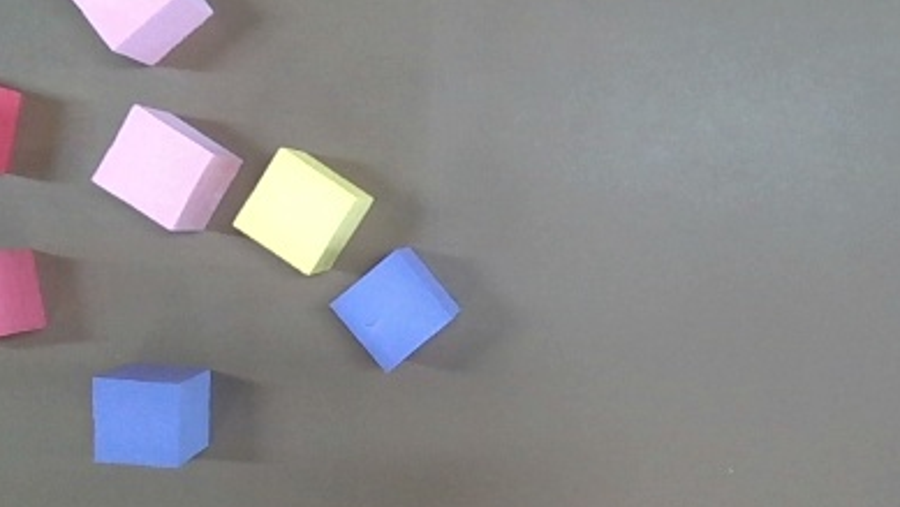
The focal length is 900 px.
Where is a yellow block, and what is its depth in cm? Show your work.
Location: (301, 211)
Opposite edges: (276, 252), (330, 169)
Span in pixels = √((330 − 276)² + (252 − 169)²) = 99 px
Real span ≈ 6.7 cm
Depth = focal length × real span / span in pixels = 900 × 6.7 / 99 = 60.9 cm
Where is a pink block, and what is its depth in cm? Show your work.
Location: (163, 165)
Opposite edges: (141, 210), (193, 127)
Span in pixels = √((193 − 141)² + (210 − 127)²) = 98 px
Real span ≈ 6.5 cm
Depth = focal length × real span / span in pixels = 900 × 6.5 / 98 = 59.7 cm
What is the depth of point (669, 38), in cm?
63.5
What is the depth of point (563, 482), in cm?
68.5
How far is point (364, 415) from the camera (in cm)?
67.7
